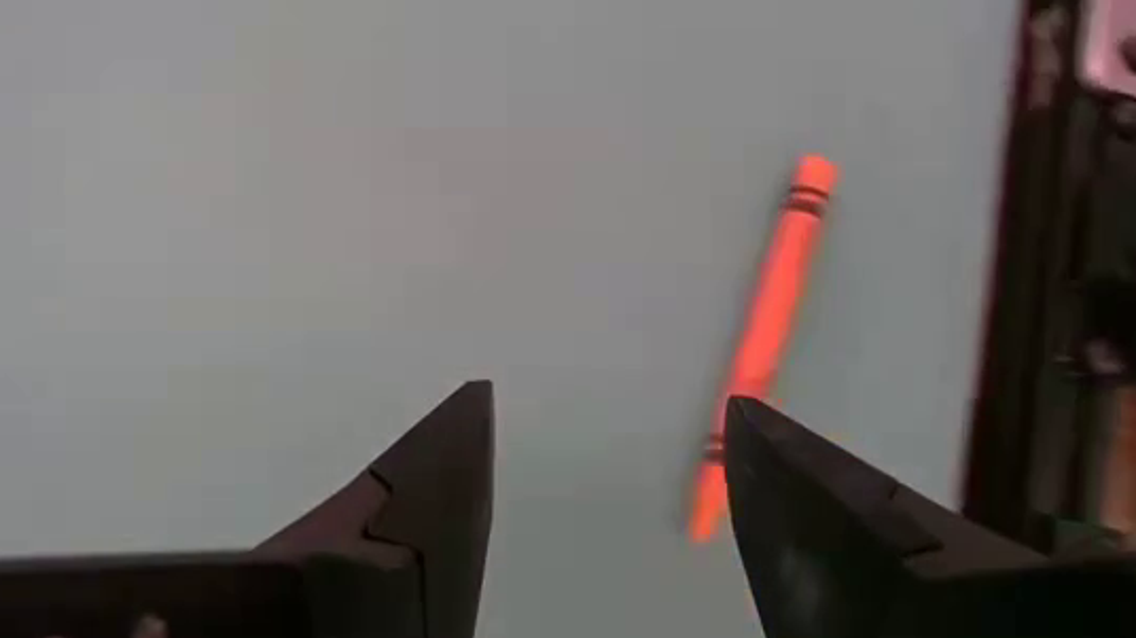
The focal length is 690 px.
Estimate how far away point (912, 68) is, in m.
0.16
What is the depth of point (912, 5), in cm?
15.9
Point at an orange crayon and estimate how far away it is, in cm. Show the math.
Location: (764, 338)
Edges: (694, 541), (822, 157)
Span in the image = sqrt((822 - 694)^2 + (541 - 157)^2) = 405 px
True span: about 8.5 cm
Depth = focal length * true span / span in the image = 690 * 8.5 / 405 = 14.5 cm
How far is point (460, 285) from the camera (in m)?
0.14
